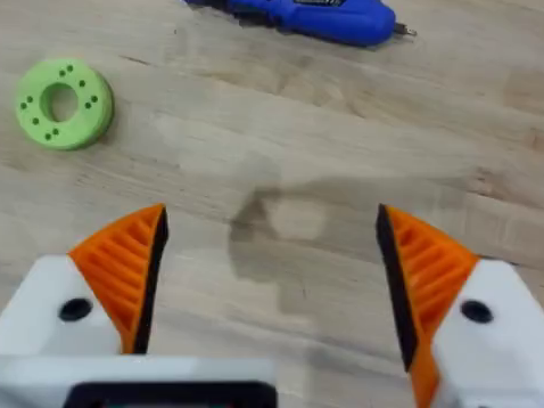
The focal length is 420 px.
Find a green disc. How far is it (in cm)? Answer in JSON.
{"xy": [67, 135], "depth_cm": 40.2}
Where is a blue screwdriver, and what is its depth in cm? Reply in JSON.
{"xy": [351, 21], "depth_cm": 37.9}
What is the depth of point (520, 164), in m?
0.41
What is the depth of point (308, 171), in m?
0.42
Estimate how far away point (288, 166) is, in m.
0.42
